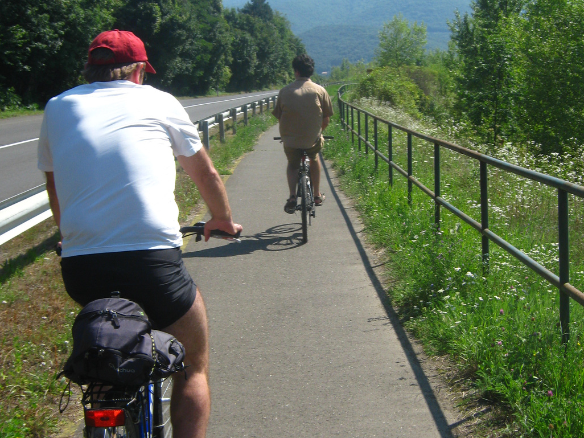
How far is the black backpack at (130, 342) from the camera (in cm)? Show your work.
Opposite edges: (68, 358), (184, 357)
Physical size ≈ 35.4 cm
Apparent size = √((184 - 68)² + (358 - 357)²) = 116 px
Focal length ≈ 750 px
Depth = focal length × physical size / apparent size = 750 × 35.4 / 116 = 228.9 cm
